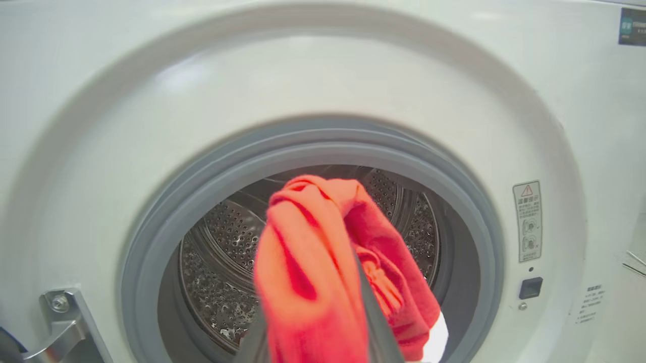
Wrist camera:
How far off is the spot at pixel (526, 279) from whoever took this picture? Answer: Around 21.7 centimeters
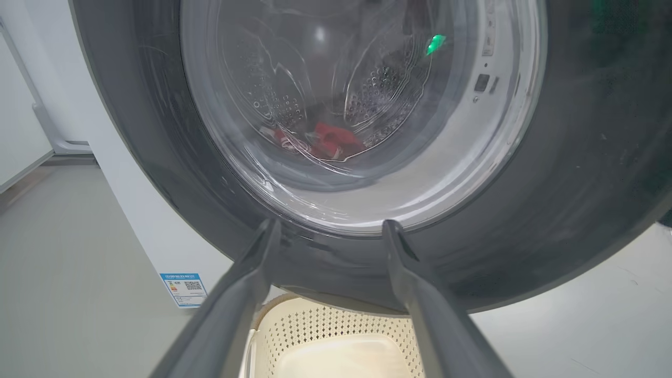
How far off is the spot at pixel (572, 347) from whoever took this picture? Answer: Around 49.7 centimeters
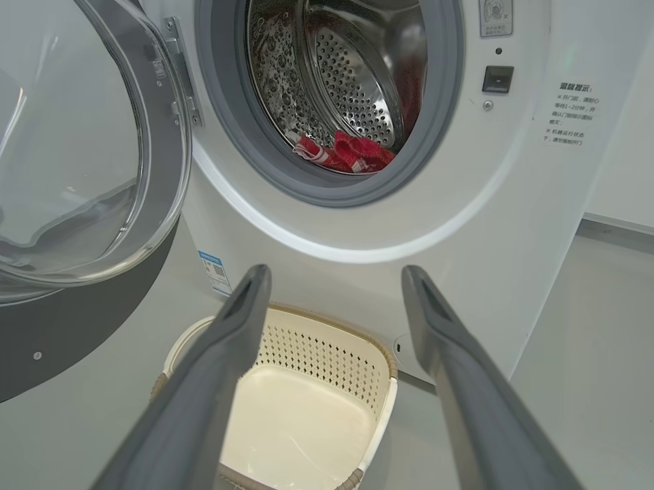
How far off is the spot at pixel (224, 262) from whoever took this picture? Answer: Around 61.4 centimeters
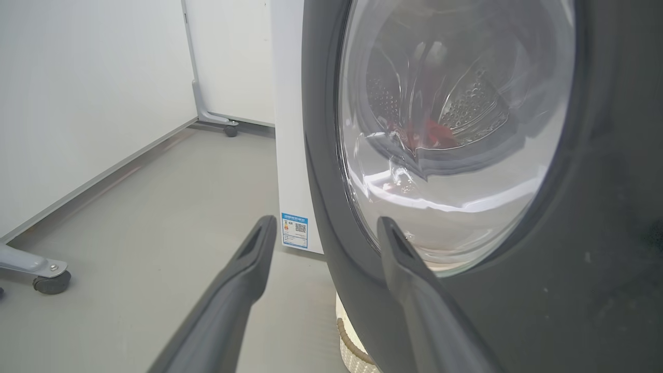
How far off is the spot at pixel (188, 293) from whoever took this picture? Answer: Around 53.3 centimeters
